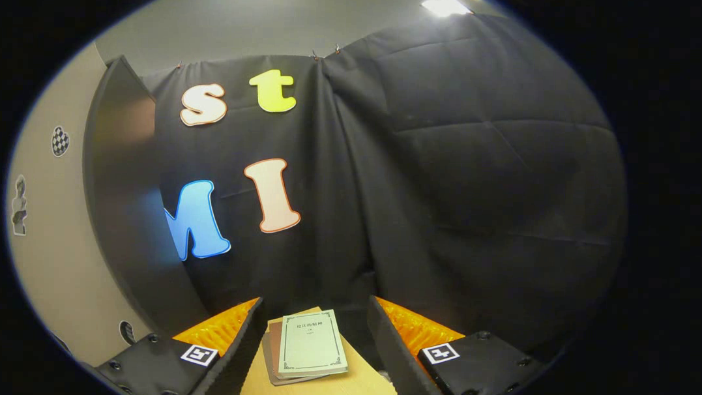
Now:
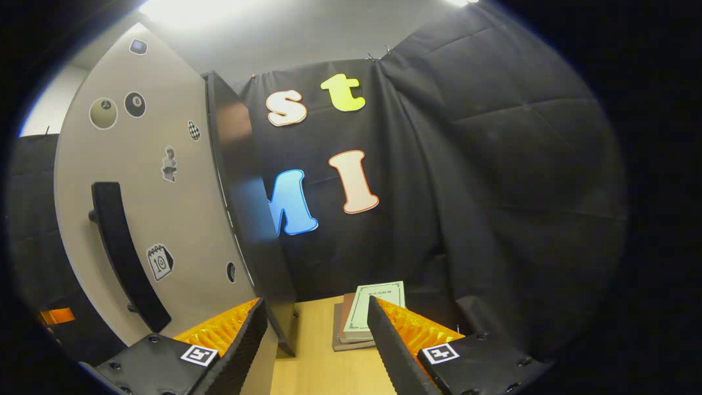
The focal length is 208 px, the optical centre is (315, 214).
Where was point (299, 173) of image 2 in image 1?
[208, 185]
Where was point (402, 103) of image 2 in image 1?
[337, 108]
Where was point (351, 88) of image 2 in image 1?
[283, 87]
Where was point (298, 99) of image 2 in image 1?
[219, 95]
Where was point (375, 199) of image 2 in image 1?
[296, 217]
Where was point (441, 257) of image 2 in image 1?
[370, 278]
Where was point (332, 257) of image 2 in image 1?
[248, 282]
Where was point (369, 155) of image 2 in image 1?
[291, 165]
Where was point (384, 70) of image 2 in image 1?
[326, 69]
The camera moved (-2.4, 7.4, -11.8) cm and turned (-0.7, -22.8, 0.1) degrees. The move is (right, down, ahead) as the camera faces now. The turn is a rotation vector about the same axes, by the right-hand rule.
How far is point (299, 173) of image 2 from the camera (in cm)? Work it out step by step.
In image 1: (208, 185)
Lens distortion: too large to triangulate
Depth ~ 87.8 cm
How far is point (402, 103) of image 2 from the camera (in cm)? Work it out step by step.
In image 1: (337, 108)
Lens distortion: too large to triangulate
Depth ~ 77.5 cm
